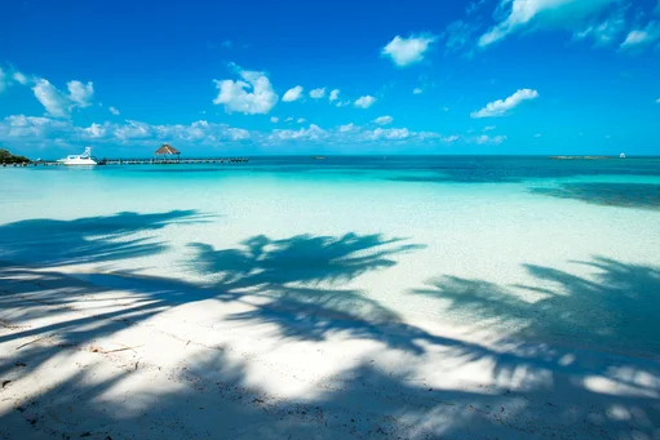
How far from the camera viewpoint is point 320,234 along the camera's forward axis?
11.3 metres

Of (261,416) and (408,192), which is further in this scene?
(408,192)

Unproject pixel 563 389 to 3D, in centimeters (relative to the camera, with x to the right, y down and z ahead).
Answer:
(237, 170, 341)

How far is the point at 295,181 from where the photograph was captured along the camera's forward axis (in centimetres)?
3494

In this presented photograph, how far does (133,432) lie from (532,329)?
5.15 m

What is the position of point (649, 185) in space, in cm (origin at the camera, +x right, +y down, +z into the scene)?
(2698, -297, 2776)

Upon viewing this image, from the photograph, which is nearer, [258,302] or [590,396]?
[590,396]

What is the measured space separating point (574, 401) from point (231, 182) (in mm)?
33041

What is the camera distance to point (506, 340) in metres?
4.71

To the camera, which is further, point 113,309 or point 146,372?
point 113,309

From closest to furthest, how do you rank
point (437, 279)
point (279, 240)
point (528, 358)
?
point (528, 358)
point (437, 279)
point (279, 240)

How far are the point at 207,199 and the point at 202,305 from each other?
51.9ft

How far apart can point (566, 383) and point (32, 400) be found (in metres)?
5.04

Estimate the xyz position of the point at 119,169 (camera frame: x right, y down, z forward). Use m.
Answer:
(-37.88, -9.17, 60.91)

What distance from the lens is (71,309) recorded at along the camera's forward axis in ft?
16.4

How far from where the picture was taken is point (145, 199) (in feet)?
66.1

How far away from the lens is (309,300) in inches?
242

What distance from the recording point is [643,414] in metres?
3.03

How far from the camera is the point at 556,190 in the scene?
79.5ft

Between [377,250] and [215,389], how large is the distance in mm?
6583

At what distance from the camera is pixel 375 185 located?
3052 centimetres

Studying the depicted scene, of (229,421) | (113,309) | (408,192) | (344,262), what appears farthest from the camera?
(408,192)

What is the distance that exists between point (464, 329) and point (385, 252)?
14.1 ft
